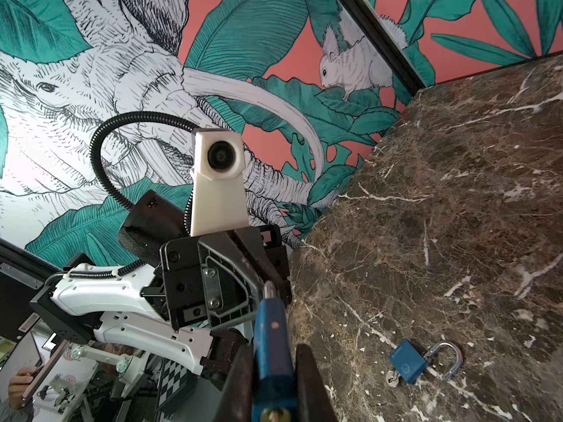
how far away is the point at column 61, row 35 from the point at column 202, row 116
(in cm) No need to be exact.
Roughly 33 cm in a straight line.

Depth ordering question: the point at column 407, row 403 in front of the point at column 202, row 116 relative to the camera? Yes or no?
Yes

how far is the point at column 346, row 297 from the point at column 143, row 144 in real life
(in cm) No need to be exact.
Roughly 59 cm.

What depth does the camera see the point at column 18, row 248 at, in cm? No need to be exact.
62 cm from the camera.

